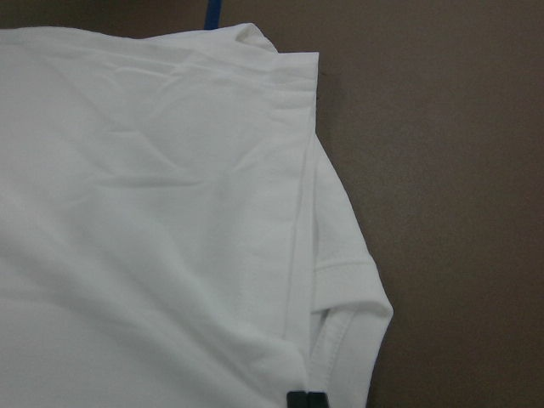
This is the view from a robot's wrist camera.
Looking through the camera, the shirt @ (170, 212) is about 21.1 centimetres away.
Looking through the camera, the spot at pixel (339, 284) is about 19.1 centimetres away.
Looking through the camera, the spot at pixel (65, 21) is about 28.8 centimetres away.
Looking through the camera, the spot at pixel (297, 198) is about 21.6 centimetres away.
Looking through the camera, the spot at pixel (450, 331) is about 18.3 centimetres away.
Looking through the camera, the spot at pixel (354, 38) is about 27.2 centimetres away.
